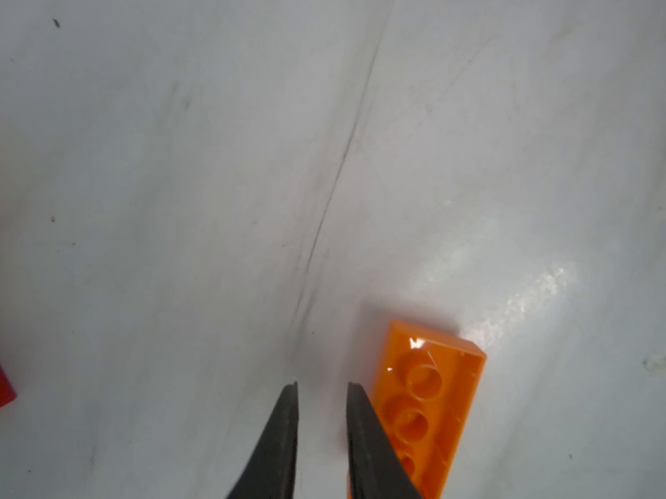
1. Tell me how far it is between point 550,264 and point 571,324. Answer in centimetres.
approx. 2.3 centimetres
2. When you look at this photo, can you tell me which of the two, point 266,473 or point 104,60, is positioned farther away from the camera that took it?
point 104,60
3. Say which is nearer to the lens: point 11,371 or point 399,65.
point 399,65
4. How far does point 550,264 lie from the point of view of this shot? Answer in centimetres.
approx. 10.6 centimetres
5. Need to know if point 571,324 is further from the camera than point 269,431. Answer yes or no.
yes
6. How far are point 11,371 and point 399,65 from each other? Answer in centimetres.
approx. 21.7 centimetres
